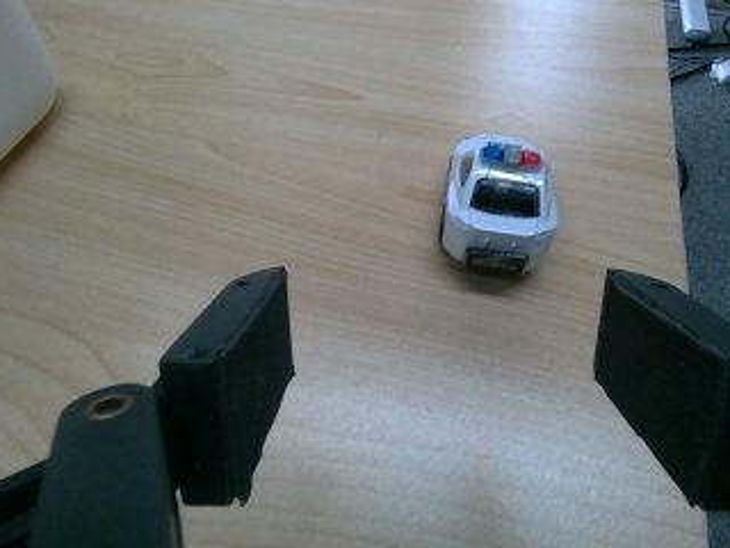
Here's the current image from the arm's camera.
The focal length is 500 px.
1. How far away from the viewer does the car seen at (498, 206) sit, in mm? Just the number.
173
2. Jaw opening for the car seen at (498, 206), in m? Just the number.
0.038
